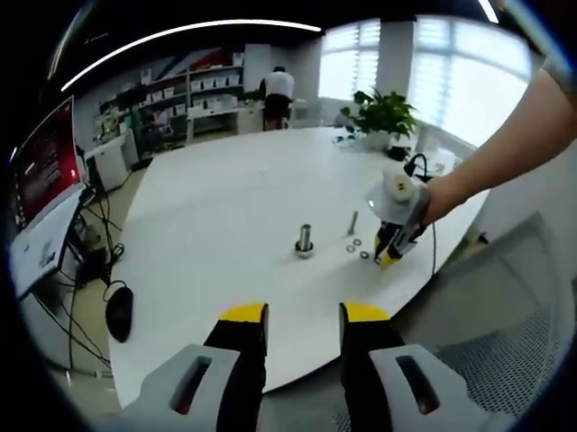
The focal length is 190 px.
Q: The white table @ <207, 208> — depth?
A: The distance between the camera and the white table @ <207, 208> comes out to 46.0 centimeters.
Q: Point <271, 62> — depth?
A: From where the picture was taken, point <271, 62> is about 368.6 centimeters away.
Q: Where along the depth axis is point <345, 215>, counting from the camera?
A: Along the camera's viewing axis, point <345, 215> is 46.5 centimeters out.
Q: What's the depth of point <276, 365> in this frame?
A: The camera is separated from point <276, 365> by 20.0 centimeters.
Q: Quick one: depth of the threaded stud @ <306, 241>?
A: The camera sees the threaded stud @ <306, 241> at a depth of 33.7 centimeters.
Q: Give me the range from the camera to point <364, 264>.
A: Along the camera's viewing axis, point <364, 264> is 34.8 centimeters out.
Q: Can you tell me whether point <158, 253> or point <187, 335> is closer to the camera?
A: From the camera's viewpoint, the closer of point <158, 253> and point <187, 335> is point <187, 335>.
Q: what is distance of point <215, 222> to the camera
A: Point <215, 222> sits 41.9 centimeters from the camera.
